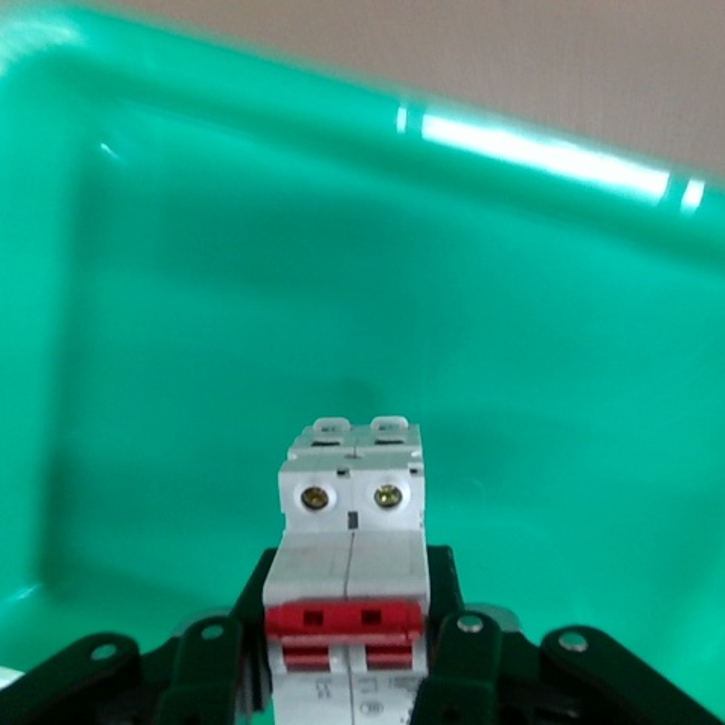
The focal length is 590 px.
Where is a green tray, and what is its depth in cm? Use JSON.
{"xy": [207, 248], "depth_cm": 21.4}
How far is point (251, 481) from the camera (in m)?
0.240
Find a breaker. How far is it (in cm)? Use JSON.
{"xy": [346, 588], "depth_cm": 12.6}
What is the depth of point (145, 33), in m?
0.172
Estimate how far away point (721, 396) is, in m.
0.217
